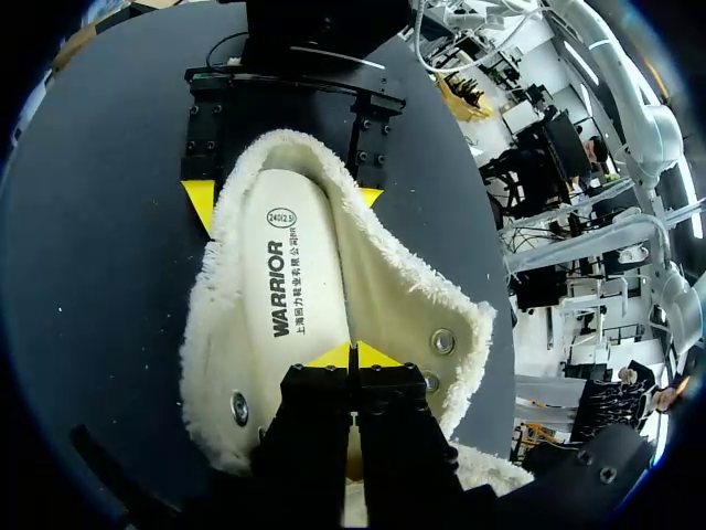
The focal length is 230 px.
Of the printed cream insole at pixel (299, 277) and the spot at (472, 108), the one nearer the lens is the printed cream insole at pixel (299, 277).
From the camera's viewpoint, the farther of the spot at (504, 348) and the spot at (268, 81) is the spot at (504, 348).
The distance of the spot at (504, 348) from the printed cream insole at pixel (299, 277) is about 27.6 cm.
